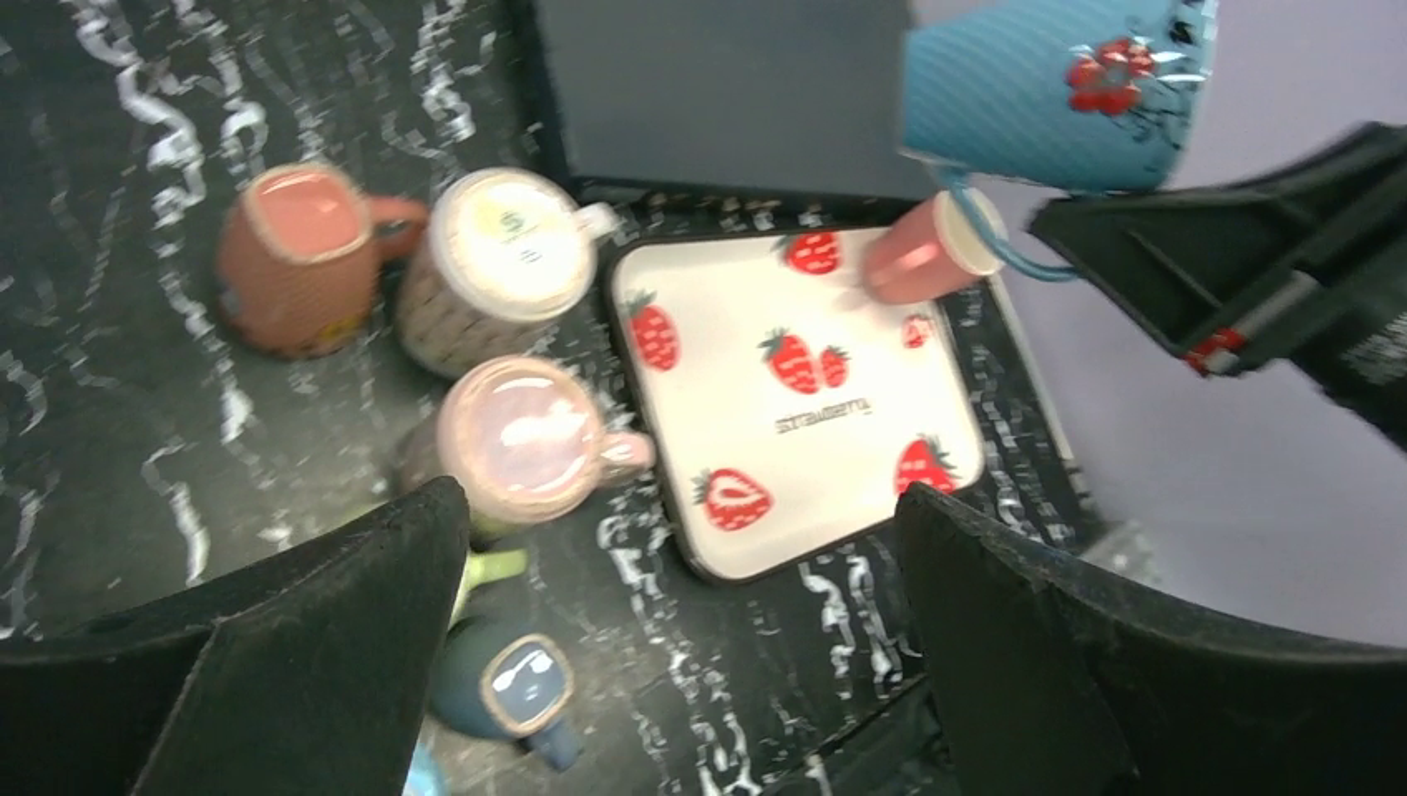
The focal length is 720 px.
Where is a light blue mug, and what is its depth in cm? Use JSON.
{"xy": [1052, 83], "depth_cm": 26.3}
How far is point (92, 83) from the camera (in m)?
0.392
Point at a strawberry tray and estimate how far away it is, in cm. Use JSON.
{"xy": [793, 377], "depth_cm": 59.9}
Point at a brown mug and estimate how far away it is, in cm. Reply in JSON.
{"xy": [306, 249], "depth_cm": 33.0}
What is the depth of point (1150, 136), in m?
0.259
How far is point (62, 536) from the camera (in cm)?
33.9
